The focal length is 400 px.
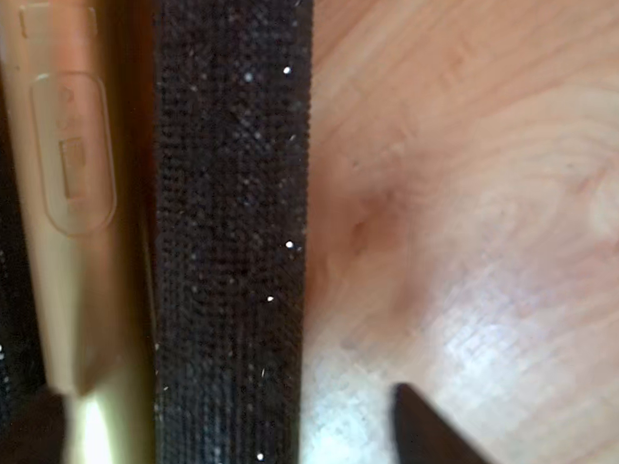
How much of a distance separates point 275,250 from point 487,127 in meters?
0.070

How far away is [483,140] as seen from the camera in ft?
0.379

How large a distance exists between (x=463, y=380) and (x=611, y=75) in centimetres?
8.3

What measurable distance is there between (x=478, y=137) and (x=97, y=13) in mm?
103

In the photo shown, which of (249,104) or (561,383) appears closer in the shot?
(249,104)

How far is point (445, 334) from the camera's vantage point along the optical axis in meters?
0.124

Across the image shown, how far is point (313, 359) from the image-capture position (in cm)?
12.7

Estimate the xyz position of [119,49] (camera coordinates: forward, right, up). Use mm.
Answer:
(90, -48, 44)

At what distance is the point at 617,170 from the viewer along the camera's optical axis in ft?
0.385

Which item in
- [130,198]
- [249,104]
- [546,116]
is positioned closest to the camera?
[249,104]

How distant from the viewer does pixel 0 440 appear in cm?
7.0

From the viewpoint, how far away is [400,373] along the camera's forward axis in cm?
12.7

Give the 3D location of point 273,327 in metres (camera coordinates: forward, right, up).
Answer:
(0.083, -0.008, -0.018)

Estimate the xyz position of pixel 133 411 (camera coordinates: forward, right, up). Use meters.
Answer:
(0.097, -0.044, -0.041)

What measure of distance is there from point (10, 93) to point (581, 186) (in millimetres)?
146

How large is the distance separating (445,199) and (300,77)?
0.058 meters

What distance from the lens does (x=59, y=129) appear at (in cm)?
8.2

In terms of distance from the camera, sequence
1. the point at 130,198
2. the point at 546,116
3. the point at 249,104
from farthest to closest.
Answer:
1. the point at 546,116
2. the point at 130,198
3. the point at 249,104

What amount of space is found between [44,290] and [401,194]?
97 millimetres

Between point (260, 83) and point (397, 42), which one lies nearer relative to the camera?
point (260, 83)

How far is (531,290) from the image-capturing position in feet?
0.401

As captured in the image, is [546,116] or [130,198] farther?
[546,116]

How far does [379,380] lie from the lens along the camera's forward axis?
12.7 centimetres
